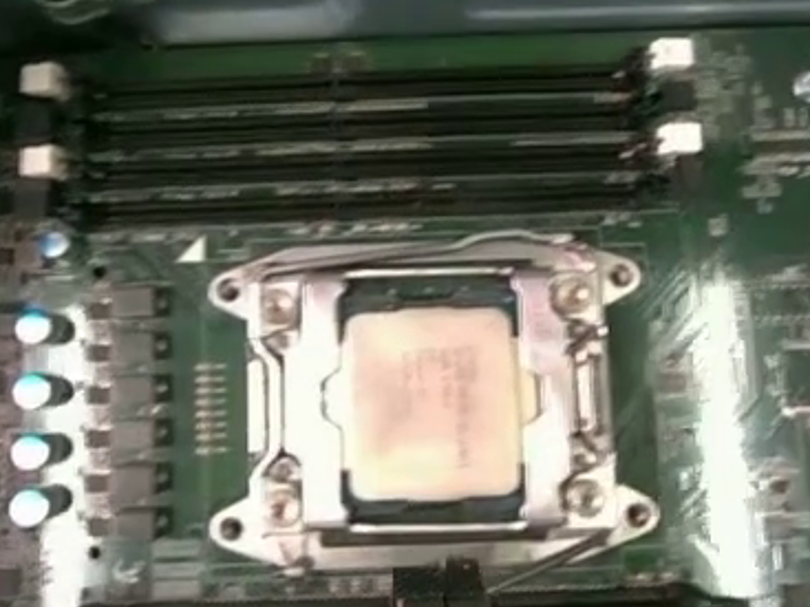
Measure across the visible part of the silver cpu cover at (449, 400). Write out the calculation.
Physical size ≈ 8.3 cm
Edges: (249, 409), (609, 393)
Apparent size = sqrt((609 - 249)^2 + (409 - 393)^2) = 360 px
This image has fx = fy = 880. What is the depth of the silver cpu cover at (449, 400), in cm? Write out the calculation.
Depth = focal length * physical size / apparent size = 880 * 8.3 / 360 = 20.3 cm
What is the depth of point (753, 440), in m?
0.21
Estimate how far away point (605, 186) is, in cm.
21.1
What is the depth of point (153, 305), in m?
0.20
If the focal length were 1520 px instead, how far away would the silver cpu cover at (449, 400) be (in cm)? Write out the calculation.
Depth = focal length * physical size / apparent size = 1520 * 8.3 / 360 = 35.0 cm
